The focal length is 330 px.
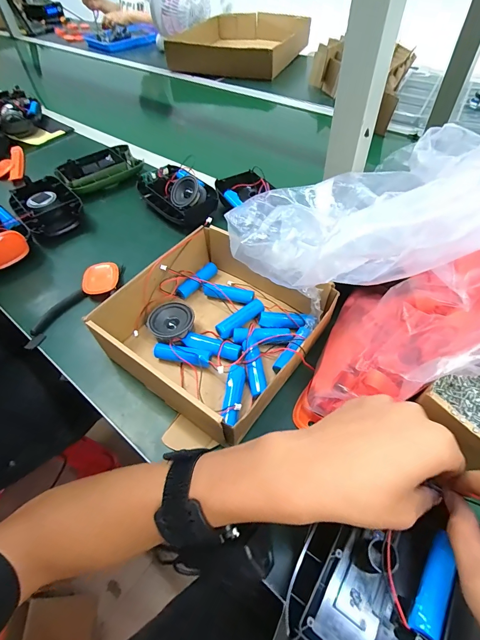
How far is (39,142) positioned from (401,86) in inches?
39.61

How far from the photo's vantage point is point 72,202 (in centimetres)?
55.6

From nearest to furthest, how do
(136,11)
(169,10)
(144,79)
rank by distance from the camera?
1. (169,10)
2. (136,11)
3. (144,79)

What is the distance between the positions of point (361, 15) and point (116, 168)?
0.481 meters

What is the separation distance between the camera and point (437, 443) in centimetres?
20.4

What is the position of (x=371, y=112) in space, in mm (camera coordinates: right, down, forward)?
(154, -242, 386)

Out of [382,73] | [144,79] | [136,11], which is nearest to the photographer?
[382,73]

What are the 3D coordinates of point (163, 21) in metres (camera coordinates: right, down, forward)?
(-0.287, -1.114, 1.236)

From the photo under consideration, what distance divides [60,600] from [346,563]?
2.218ft

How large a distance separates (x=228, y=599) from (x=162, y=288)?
0.393 m

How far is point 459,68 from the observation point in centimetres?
63.4

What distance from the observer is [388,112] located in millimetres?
727

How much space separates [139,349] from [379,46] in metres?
0.413

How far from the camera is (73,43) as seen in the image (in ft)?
5.222

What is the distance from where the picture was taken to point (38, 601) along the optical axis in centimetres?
61.5

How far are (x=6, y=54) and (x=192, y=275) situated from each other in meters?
2.086

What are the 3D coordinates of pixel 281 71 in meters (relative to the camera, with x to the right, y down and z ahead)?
(0.134, -0.803, 1.071)

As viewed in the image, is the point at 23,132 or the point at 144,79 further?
the point at 144,79

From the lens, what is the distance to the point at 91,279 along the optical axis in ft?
1.553

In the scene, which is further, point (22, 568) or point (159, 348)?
point (159, 348)

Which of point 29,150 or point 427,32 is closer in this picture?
point 29,150

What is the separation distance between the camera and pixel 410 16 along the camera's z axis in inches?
38.37

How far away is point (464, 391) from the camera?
344mm
